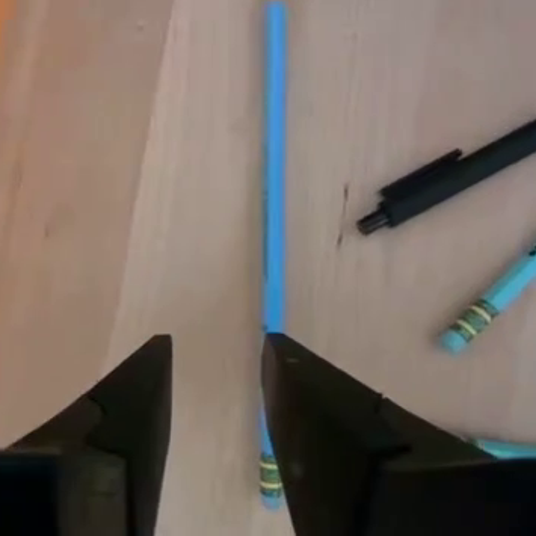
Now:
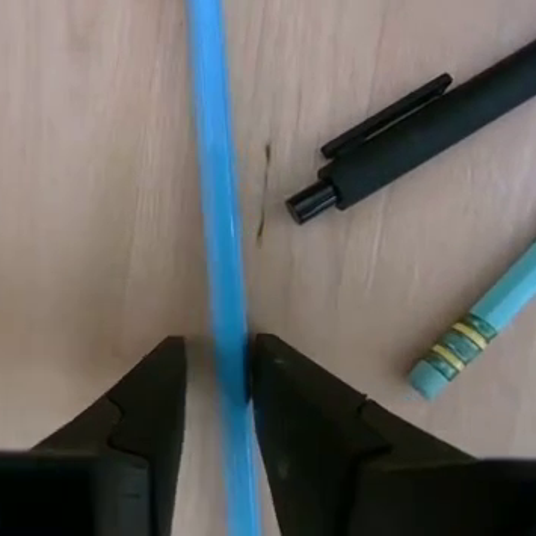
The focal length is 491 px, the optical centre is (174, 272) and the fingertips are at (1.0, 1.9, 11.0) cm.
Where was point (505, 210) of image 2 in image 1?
[502, 233]
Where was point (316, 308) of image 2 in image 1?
[374, 292]
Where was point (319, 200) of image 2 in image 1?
[376, 221]
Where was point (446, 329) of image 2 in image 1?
[465, 309]
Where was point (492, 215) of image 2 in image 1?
[494, 236]
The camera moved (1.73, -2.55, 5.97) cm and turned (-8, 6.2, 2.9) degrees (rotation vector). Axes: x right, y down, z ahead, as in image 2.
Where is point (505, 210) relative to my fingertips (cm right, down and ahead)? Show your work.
Same point in image 1: (502, 233)
Lens distortion: small
Corrected for the turn = (502, 233) rotated by (8, -6.2, -2.9) degrees = (432, 153)
Parallax in x = 432 − 505 = -73 px
Pixels from centre = 432 − 174 = 258 px
Depth = (focal length × move right − pixels from centre × move ahead) / parallax = (491 × 1.73 − 258 × 5.97) / (-73) = (849.43 − 1540.26) / (-73) = -690.83 / (-73) = 9.5 cm
Right of the camera = (x − centre x) × depth / focal length = (505 − 174) × 9.5 / 491 = 6.4 cm
Down from the camera = (y − centre y) × depth / focal length = (210 − 272) × 9.5 / 491 = -1.2 cm
Offset = (right, down, depth) − fingertips = (6.4, -1.2, 9.5) − (1.0, 1.9, 11.0) = (5.4, -3.1, -1.5) cm
Between the fingers? no
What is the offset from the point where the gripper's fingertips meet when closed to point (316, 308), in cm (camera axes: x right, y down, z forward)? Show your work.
Same point in image 1: (374, 292)
Lens distortion: small
Corrected for the turn = (374, 292) rotated by (8, -6.2, -2.9) degrees = (314, 215)
Parallax in y = 215 − 308 = -93 px
Pixels from centre = 215 − 272 = -57 px
Depth = (focal length × move down − pixels from centre × move ahead) / parallax = (491 × (-2.55) − (-57) × 5.97) / (-93) = (-1252.05 − (-340.29)) / (-93) = -911.76 / (-93) = 9.8 cm
Right of the camera = (x − centre x) × depth / focal length = (316 − 174) × 9.8 / 491 = 2.8 cm
Down from the camera = (y − centre y) × depth / focal length = (308 − 272) × 9.8 / 491 = 0.7 cm
Offset = (right, down, depth) − fingertips = (2.8, 0.7, 9.8) − (1.0, 1.9, 11.0) = (1.8, -1.2, -1.2) cm
Between the fingers? maybe
